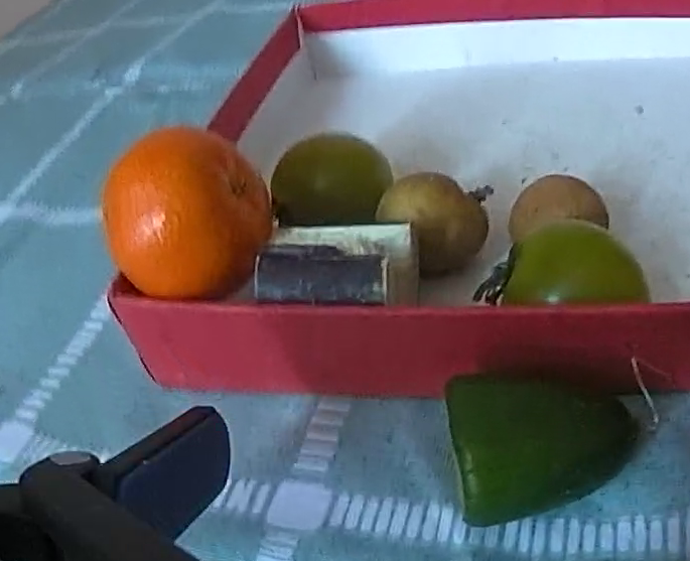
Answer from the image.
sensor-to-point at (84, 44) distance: 17.6 inches
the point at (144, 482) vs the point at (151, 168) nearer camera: the point at (144, 482)
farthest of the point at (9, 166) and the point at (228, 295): the point at (9, 166)
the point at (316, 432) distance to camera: 7.1 inches
